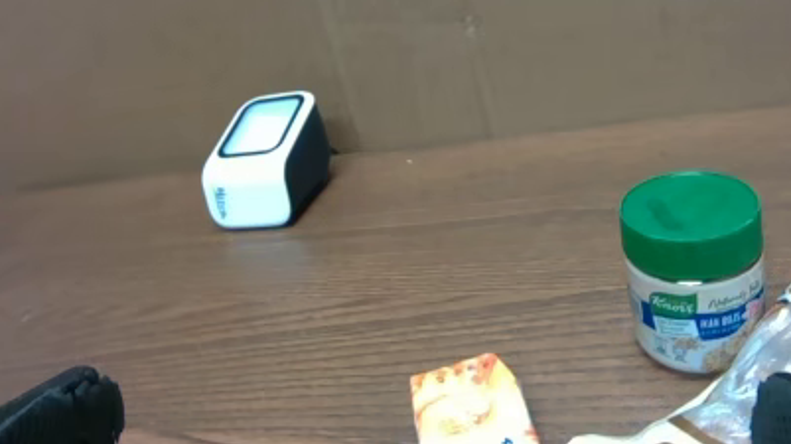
Straight-line range from the fingertips to the jar: 22.7 centimeters.
